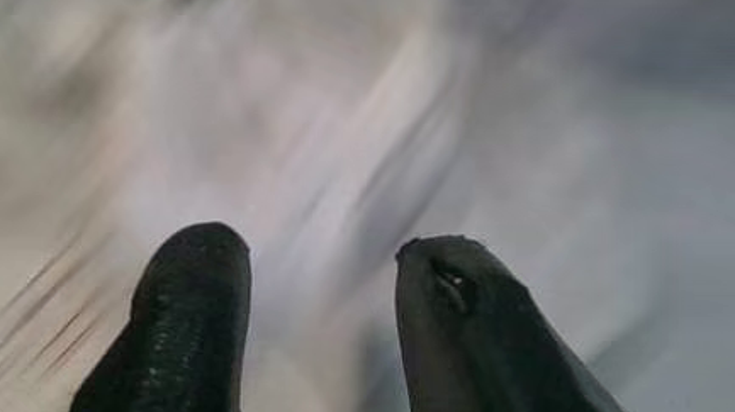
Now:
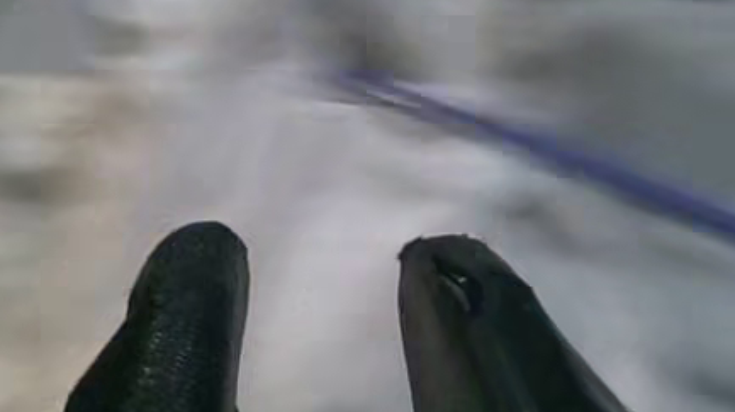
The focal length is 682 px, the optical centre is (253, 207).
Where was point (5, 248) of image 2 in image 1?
[39, 150]
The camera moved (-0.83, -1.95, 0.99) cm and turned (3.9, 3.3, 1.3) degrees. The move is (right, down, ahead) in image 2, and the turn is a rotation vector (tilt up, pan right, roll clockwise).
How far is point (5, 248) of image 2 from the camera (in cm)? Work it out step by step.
Match in image 1: (39, 150)
Lens distortion: small
With the camera's turn undone = (39, 150) rotated by (-3.9, -3.3, -1.3) degrees = (-5, 201)
Shift in y = 201 - 248 = -47 px
Pixels from centre = 201 - 207 = -6 px
Depth = (focal length * move down - pixels from centre * move ahead) / shift = (682 * (-1.95) - (-6) * 0.99) / (-47) = (-1329.9 - (-5.94)) / (-47) = -1323.96 / (-47) = 28.2 cm
